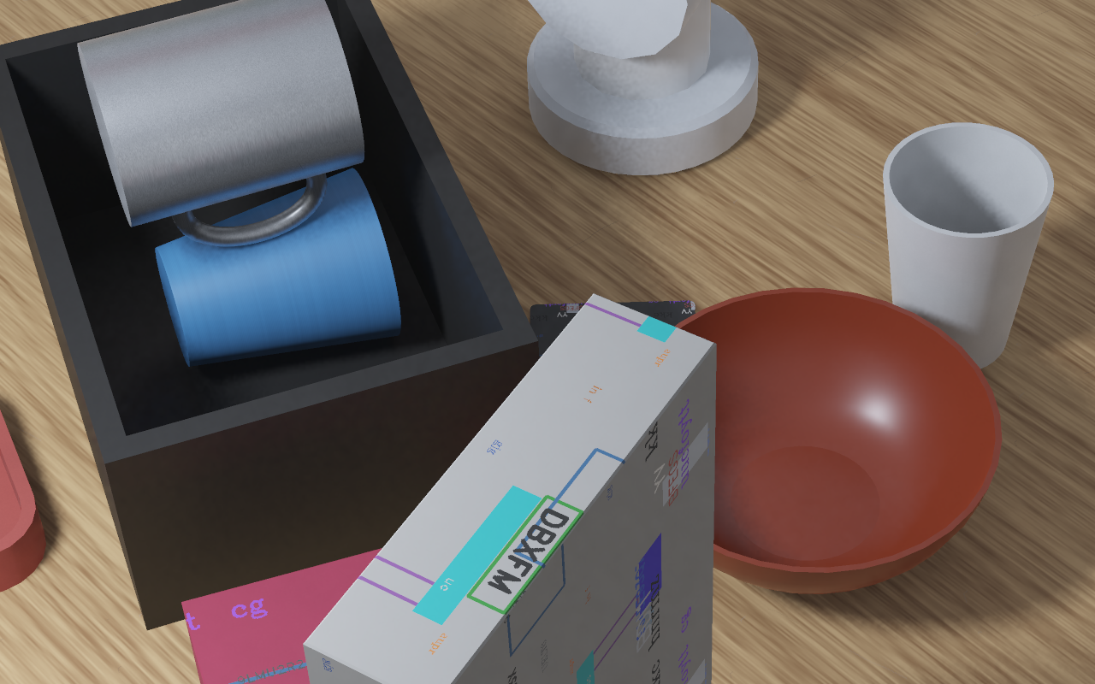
Operator: What's the depth of the spot at pixel (x=698, y=286) in this frame?
Robot: 1.32 m
Operator: What distance separates the mug @ (x=224, y=112) from the camera?
Robot: 1.15 m
Operator: Compute the depth of the cup @ (x=966, y=199) in camera coordinates.
Robot: 1.27 m
Operator: Is the separation between the bowl @ (x=840, y=439) and the camera under 2 m? Yes or no?
Robot: yes
Operator: Depth reading at the spot at pixel (x=310, y=533)?
Robot: 1.18 m
Operator: So how far away from us is the spot at pixel (x=931, y=549) in this picture?
Robot: 1.13 m
